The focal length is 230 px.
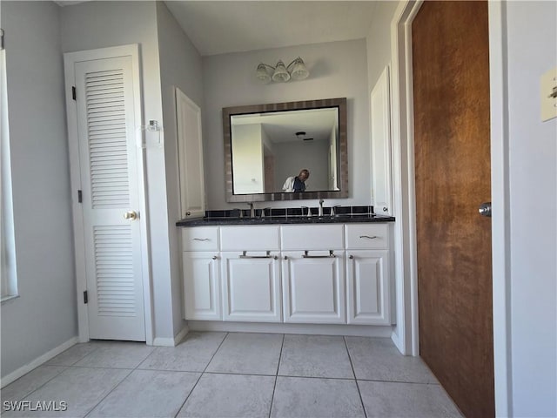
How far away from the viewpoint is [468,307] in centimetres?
96

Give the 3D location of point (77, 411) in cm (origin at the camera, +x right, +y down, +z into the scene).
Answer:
(-100, 100, 113)

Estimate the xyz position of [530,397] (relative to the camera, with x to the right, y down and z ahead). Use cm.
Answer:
(65, 49, 59)

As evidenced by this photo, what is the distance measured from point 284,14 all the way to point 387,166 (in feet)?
4.71

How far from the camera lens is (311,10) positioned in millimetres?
1753

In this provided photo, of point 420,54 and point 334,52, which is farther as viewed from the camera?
point 334,52

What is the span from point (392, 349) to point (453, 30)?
181 cm

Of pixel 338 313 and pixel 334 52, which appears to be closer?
pixel 338 313

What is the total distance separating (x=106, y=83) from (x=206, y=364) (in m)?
2.07

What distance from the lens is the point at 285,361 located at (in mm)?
1443

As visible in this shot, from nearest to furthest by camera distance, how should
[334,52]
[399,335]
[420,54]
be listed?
1. [420,54]
2. [399,335]
3. [334,52]

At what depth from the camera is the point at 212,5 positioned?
1697mm

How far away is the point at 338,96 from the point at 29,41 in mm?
2295

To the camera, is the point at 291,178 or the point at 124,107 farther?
the point at 291,178

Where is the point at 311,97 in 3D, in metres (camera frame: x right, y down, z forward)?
(0.31, -1.05, 2.15)

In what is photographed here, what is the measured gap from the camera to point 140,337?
66.2 inches

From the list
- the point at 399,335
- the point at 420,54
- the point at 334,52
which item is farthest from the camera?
the point at 334,52

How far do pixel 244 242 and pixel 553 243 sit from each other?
1.51 meters

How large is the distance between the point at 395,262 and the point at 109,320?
2134 mm

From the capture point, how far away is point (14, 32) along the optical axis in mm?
1426

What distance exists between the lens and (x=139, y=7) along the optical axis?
63.1 inches

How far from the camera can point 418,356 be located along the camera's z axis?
4.74 ft

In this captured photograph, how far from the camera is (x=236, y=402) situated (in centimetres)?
115
